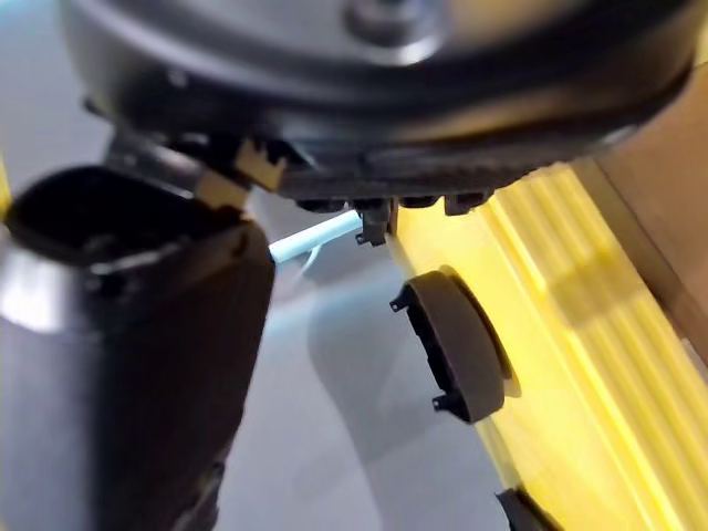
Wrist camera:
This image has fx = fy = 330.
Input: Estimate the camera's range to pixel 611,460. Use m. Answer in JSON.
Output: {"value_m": 0.163}
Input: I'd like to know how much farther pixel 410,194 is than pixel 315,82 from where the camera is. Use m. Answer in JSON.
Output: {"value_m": 0.038}
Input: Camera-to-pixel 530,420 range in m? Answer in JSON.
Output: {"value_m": 0.261}
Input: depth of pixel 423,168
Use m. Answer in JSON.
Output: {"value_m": 0.062}
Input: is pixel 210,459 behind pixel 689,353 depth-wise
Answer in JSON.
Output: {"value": false}
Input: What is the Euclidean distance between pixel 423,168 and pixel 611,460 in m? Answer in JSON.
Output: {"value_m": 0.185}
